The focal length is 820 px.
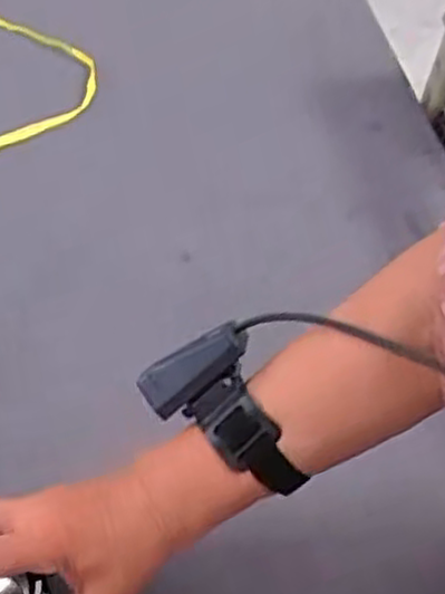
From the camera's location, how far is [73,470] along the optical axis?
70.2cm

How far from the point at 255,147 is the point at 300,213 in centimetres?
11.6

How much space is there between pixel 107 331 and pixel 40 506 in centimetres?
28.0

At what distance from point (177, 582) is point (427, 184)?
20.14 inches

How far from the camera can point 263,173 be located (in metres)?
0.894

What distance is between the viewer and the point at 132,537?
0.474 m

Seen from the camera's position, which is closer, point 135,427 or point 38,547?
point 38,547

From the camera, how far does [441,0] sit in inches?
104.25

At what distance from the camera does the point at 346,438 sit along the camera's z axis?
479mm

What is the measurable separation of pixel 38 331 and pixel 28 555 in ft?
1.012

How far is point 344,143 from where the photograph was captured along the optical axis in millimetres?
956

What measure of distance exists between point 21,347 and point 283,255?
0.269 meters

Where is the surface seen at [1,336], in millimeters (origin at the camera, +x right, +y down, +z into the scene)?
(-200, 36, 727)

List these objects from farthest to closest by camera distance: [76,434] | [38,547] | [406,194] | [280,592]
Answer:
[406,194] → [76,434] → [280,592] → [38,547]

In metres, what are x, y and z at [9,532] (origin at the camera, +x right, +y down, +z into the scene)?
(-0.125, 0.138, 0.469)

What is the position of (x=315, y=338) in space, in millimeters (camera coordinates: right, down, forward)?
(53, 25, 480)

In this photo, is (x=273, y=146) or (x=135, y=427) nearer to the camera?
(x=135, y=427)

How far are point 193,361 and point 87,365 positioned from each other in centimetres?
25.6

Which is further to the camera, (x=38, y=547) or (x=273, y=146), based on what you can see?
(x=273, y=146)

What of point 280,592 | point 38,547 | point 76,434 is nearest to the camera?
point 38,547

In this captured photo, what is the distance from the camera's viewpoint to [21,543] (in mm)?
459

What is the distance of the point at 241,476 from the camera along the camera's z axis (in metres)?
0.487

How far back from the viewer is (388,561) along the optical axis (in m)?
0.611
